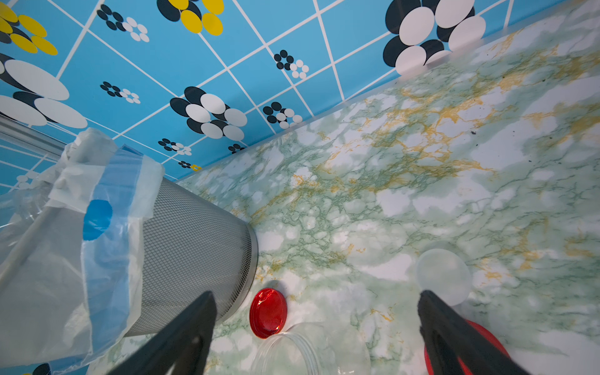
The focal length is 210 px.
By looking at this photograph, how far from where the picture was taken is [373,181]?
33.7 centimetres

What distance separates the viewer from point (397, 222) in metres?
0.292

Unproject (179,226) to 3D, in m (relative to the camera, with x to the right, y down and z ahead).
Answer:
(-0.167, 0.051, 0.263)

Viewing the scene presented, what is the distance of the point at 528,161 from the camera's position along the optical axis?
248 millimetres

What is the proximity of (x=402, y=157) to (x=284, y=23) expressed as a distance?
0.288 meters

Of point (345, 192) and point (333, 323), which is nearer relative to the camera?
point (333, 323)

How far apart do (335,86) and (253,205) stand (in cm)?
29.6

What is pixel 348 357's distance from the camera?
0.829 ft

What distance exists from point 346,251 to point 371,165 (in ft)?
0.452

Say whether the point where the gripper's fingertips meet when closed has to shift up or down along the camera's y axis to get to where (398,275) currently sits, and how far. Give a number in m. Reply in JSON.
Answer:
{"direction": "down", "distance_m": 0.057}

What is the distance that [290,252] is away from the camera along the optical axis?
1.169ft

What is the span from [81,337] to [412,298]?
0.322 metres

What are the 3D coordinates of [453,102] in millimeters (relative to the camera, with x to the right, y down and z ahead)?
(221, -118, 327)

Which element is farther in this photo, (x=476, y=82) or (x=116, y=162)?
(x=476, y=82)

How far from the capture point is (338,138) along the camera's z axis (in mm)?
413

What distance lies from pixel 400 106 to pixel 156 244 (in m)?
0.408

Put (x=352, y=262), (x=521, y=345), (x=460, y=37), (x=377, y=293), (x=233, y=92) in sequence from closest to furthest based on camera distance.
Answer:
(x=521, y=345)
(x=377, y=293)
(x=352, y=262)
(x=460, y=37)
(x=233, y=92)

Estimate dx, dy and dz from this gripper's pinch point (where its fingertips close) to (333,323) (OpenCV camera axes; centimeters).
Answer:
(2.9, 12.3, 18.2)

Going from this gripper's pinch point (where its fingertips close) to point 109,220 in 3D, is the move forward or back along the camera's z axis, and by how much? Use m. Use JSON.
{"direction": "forward", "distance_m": 0.071}

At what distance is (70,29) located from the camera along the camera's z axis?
0.383 meters

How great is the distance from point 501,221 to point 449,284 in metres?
0.091

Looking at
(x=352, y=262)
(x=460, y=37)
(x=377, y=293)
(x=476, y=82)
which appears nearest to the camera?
(x=377, y=293)

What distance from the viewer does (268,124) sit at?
0.542 metres

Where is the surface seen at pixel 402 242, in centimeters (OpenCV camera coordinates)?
(12.1, 7.3, 27.8)

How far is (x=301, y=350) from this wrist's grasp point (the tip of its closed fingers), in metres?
0.106

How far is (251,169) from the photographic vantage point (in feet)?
1.677

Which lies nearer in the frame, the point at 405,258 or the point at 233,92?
the point at 405,258
